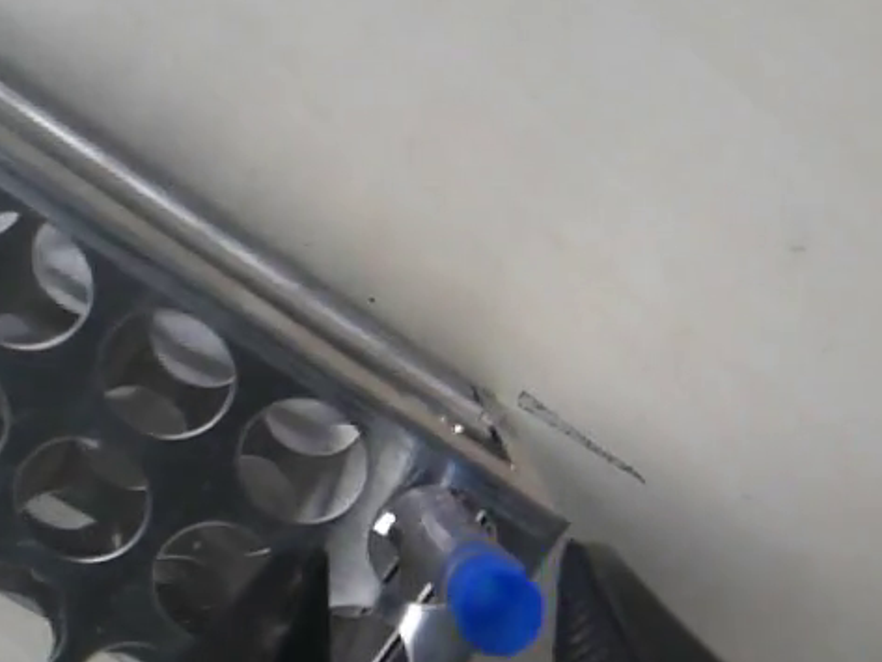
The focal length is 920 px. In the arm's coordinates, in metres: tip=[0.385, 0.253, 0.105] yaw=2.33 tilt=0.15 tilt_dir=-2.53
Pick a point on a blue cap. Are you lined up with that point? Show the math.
Blue cap: pixel (498, 601)
Going straight down, the gripper lands at: (443, 582)
Gap right in the picture ~ 0.007 m
Gap up in the picture ~ 0.000 m
Picture right, in the arm's axes = (cos(yaw), sin(yaw)) = (cos(2.33), sin(2.33)) = (-0.688, 0.725)
Picture up, in the arm's axes = (-sin(yaw), cos(yaw)) = (-0.725, -0.688)
Move = gap right * picture right + gap up * picture up = 0.007 * (-0.688, 0.725) + 0.000 * (-0.725, -0.688) = (-0.005, 0.005) m
New position = tip + move = (0.385, 0.253) + (-0.005, 0.005) = (0.380, 0.258) m
Length of the move = sqrt((-0.005)**2 + 0.005**2) = 0.007 m
Lined up (within 0.02 m)? 0.007 < 0.02, so yes
